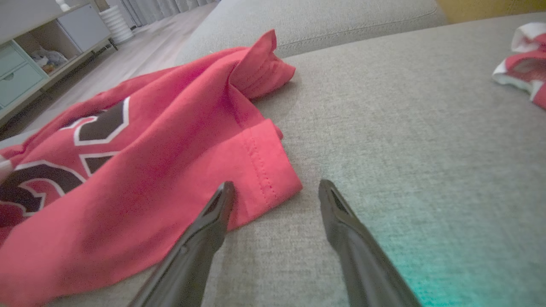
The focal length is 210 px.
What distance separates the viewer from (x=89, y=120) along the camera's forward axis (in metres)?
0.124

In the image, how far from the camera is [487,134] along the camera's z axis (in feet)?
0.327

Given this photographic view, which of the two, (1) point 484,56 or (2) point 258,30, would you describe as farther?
(2) point 258,30

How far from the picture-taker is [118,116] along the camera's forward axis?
0.407 feet

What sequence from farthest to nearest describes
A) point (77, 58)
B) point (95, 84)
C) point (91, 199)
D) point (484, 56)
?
point (77, 58) → point (95, 84) → point (484, 56) → point (91, 199)

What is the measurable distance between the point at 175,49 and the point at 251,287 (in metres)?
2.104

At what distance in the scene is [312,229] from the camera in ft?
0.290

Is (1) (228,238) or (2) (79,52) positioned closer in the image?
(1) (228,238)

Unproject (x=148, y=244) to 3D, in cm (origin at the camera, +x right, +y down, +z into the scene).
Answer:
(-5.7, 3.4, 9.5)

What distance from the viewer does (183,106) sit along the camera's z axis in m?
0.112

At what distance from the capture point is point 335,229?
0.260 feet

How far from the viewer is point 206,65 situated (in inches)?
5.86

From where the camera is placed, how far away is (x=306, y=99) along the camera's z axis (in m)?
0.153

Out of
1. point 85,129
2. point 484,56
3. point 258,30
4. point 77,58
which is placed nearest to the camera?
point 85,129

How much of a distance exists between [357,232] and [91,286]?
0.114 m

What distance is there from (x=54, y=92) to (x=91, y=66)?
46.9 cm

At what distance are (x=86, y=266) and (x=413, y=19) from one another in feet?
1.599

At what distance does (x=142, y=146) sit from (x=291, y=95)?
0.356ft

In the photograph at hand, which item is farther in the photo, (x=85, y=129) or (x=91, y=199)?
(x=85, y=129)

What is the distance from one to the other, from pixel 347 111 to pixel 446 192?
0.232 feet

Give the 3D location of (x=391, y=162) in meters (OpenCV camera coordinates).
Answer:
(0.057, -0.004, 0.101)

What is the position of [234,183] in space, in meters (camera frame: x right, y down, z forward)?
(-0.019, 0.007, 0.102)

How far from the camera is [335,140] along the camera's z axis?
11.8cm
